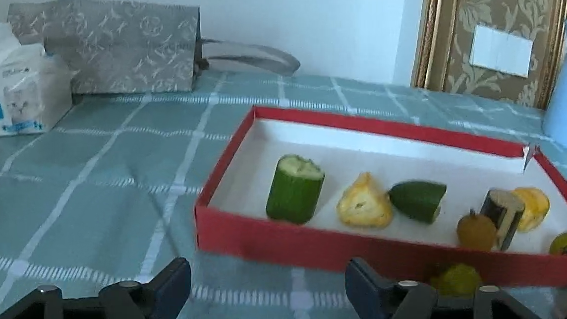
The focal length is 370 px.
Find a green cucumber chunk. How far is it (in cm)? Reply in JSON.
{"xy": [296, 187], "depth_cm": 24.7}
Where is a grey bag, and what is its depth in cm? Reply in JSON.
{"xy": [119, 45], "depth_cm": 45.2}
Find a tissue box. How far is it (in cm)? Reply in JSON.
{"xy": [26, 97], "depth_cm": 33.3}
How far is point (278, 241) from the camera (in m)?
0.213
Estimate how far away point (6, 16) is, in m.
0.671
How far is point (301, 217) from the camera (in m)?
0.255
